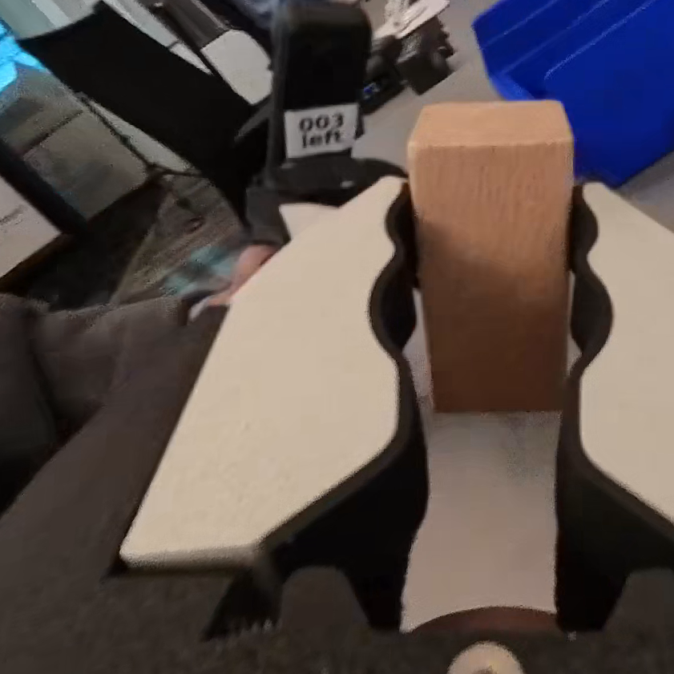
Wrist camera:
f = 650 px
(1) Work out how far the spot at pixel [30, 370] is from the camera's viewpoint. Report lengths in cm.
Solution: About 48.3 cm.
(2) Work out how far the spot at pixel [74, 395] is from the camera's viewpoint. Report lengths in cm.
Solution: About 49.2 cm.
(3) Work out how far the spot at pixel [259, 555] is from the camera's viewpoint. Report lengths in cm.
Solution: About 7.0 cm.
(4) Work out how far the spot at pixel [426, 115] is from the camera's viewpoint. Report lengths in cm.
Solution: About 12.2 cm.
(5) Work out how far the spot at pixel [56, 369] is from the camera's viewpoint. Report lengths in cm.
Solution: About 49.5 cm.
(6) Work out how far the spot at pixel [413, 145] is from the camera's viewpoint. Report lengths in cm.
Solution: About 11.2 cm.
